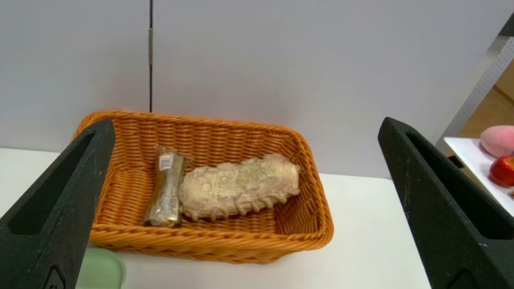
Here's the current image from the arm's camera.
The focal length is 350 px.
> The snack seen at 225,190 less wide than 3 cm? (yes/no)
no
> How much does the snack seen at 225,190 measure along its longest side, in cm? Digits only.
14.2
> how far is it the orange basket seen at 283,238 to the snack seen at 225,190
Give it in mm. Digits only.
103
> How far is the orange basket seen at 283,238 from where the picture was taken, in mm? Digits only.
340
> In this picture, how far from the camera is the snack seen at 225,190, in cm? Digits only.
42.0
